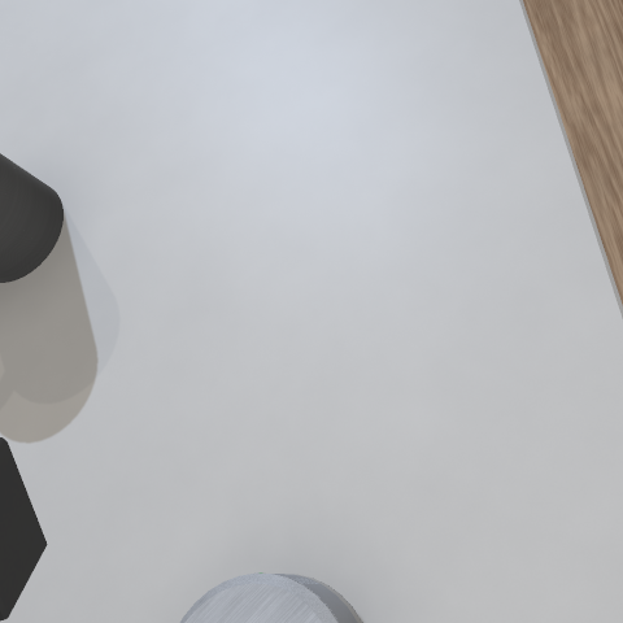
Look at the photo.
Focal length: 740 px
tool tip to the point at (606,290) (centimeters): 24.6
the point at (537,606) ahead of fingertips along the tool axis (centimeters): 11.0
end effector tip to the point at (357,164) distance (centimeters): 30.5
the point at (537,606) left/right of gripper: right
